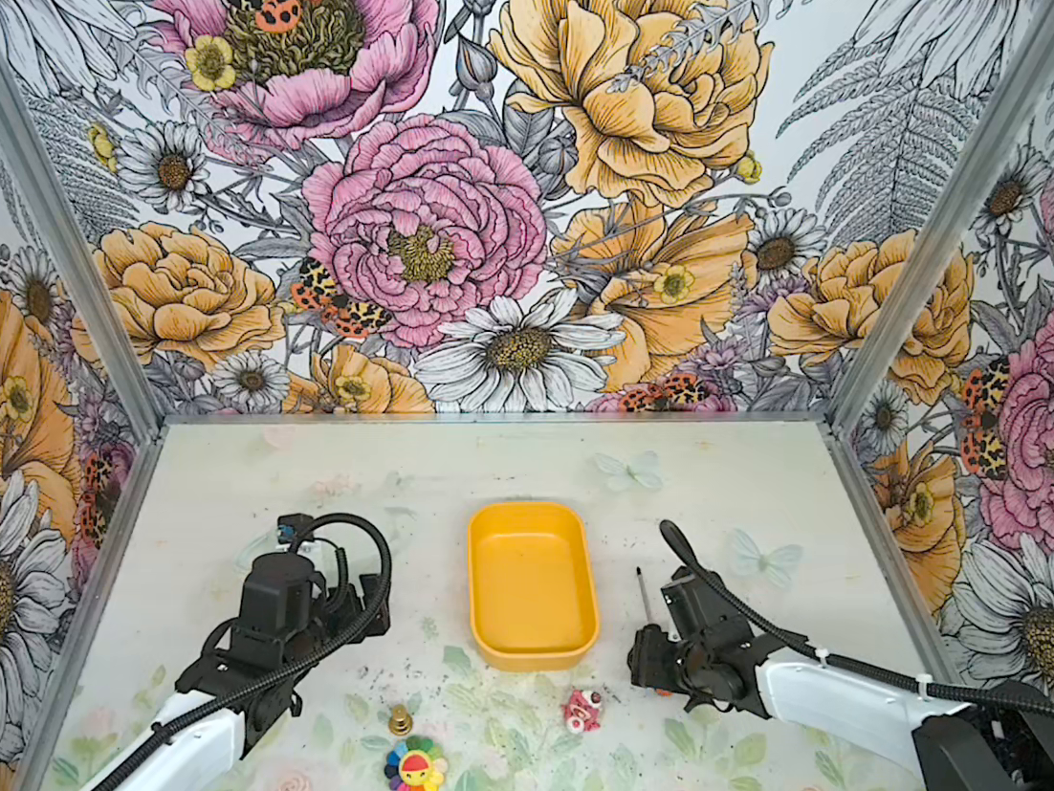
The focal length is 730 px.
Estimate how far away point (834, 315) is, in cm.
112.5
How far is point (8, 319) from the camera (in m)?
0.899
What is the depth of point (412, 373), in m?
1.215
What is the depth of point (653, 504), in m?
1.134
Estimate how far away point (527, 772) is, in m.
0.863
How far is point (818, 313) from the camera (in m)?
1.127
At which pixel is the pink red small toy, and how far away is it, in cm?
(581, 710), 86.4 cm
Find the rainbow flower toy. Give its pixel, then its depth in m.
(415, 766), 0.851 m
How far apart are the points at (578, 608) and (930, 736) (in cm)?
55.7
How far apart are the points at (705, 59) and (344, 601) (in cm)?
74.8
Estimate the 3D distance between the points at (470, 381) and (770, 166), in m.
0.535
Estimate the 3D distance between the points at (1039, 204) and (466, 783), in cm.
96.1
